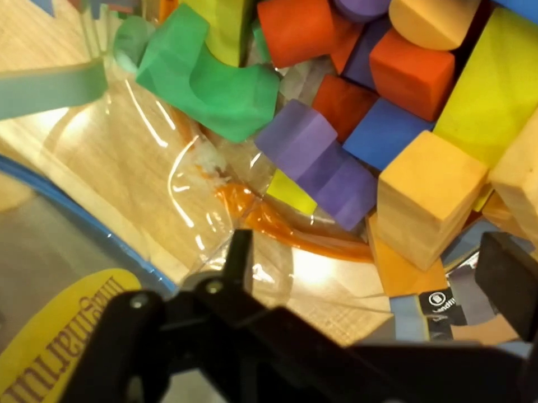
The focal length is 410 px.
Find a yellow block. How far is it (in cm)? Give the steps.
Location: (521, 55)
Opposite edges: (466, 65), (535, 108)
Size in the image = √((535 − 466)² + (108 − 65)²) = 81 px
Real size ≈ 3.6 cm
Depth = focal length × real size ÷ size in the image = 410 × 3.6 ÷ 81 = 18.2 cm
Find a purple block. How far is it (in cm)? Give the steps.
Location: (294, 139)
Opposite edges: (273, 162), (319, 113)
Size in the image = √((319 − 273)² + (162 − 113)²) = 67 px
Real size ≈ 3.6 cm
Depth = focal length × real size ÷ size in the image = 410 × 3.6 ÷ 67 = 22.0 cm
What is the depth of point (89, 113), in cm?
30.0
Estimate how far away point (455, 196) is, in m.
0.184
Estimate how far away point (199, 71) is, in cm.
24.7
